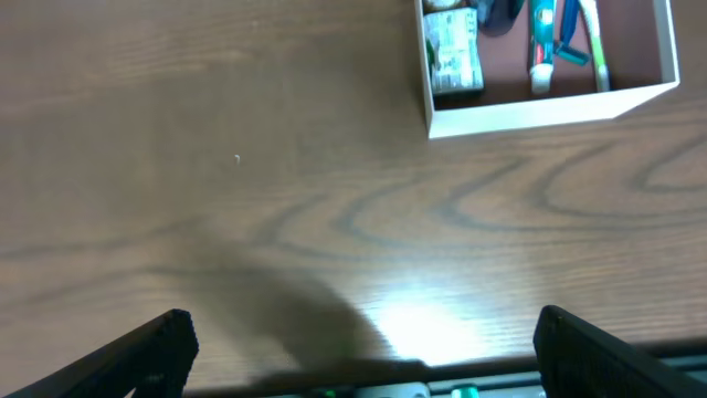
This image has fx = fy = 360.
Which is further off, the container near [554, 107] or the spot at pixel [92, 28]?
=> the spot at pixel [92, 28]
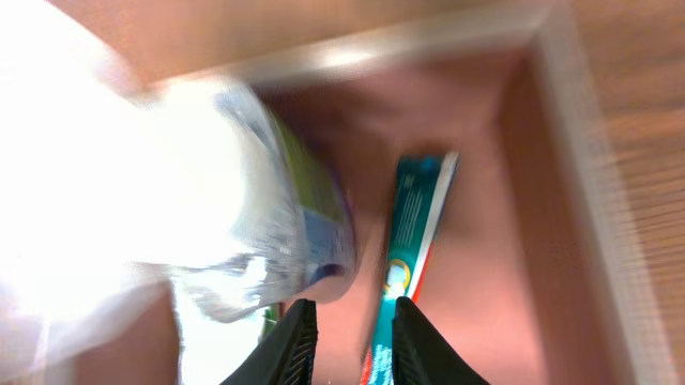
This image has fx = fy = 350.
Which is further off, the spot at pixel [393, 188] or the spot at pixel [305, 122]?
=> the spot at pixel [393, 188]
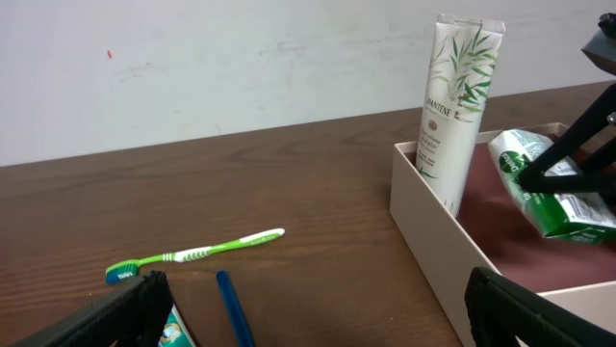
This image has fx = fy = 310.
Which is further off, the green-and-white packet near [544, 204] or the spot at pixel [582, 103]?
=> the spot at pixel [582, 103]
